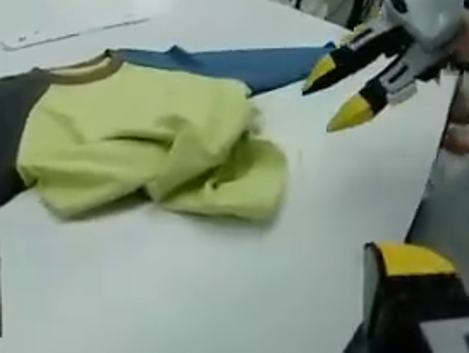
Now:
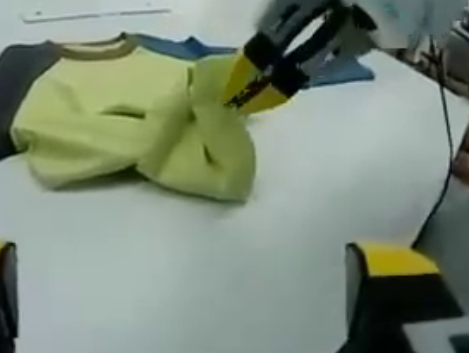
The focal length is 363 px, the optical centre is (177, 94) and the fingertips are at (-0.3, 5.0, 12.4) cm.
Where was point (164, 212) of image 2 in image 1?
[177, 233]
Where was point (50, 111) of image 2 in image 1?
[52, 142]
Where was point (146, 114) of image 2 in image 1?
[148, 134]
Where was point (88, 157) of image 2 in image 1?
[97, 185]
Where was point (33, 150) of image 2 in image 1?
[42, 184]
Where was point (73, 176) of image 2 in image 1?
[84, 205]
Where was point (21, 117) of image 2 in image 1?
[24, 152]
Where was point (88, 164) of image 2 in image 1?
[98, 192]
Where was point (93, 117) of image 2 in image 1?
[96, 144]
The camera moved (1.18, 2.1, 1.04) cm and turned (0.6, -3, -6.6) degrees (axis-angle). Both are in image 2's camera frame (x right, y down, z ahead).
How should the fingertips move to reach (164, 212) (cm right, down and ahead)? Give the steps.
Same point in image 1: (177, 233)
Lens distortion: too large to triangulate
Estimated depth: about 26.5 cm
Right of the camera: about -1.1 cm
Down from the camera: about 9.0 cm
Offset = (right, down, depth) - fingertips = (-1.1, 9.0, 26.5) - (-0.3, 5.0, 12.4) = (-0.8, 4.0, 14.1) cm
Would closing now pinch that exact spot? no
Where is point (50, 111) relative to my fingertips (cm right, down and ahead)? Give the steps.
Same point in image 1: (52, 142)
Lens distortion: small
Without the rotation = (52, 142) rotated by (-0.6, 3, 6.6) degrees = (68, 132)
Shift in y = 132 - 111 = 21 px
Pixels from centre = 132 - 94 = 38 px
Depth = (focal length * move down - pixels from centre * move ahead) / shift = (363 * 2.1 - 38 * 1.04) / 21 = (762.3 - 39.52) / 21 = 722.78 / 21 = 34.4 cm
Right of the camera: about -12.6 cm
Down from the camera: about 1.7 cm
Offset = (right, down, depth) - fingertips = (-12.6, 1.7, 34.4) - (-0.3, 5.0, 12.4) = (-12.3, -3.3, 22.0) cm
Would closing now pinch that exact spot? no
